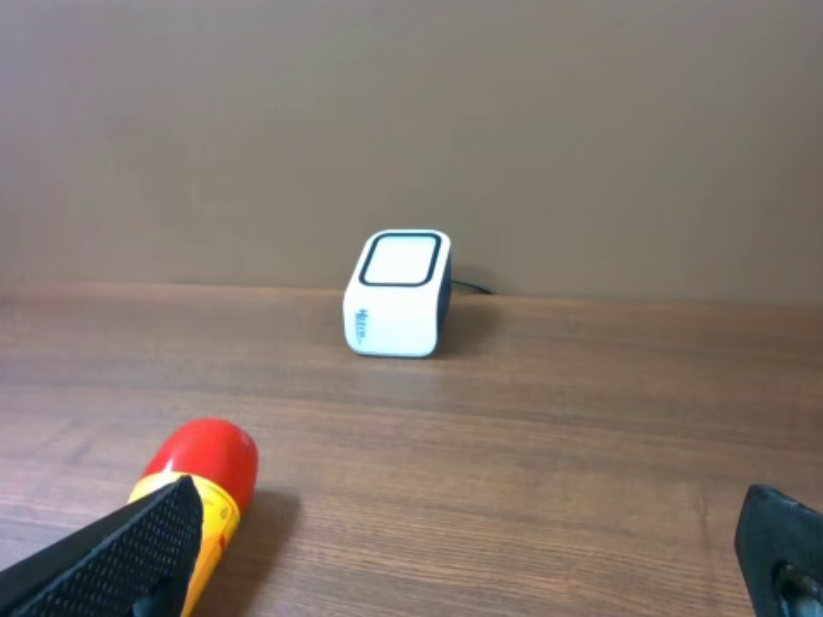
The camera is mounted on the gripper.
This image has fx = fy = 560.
Should the gripper move to the right or to the left in order to line up with the white barcode scanner?
Left
answer left or right: which way must the red-and-yellow bottle move to be horizontally centred in the image?
Right
Is the white barcode scanner farther from the camera or closer to it than the red-and-yellow bottle?
Farther
For reaching the white barcode scanner, does the red-and-yellow bottle go up or down in the picture?
Up
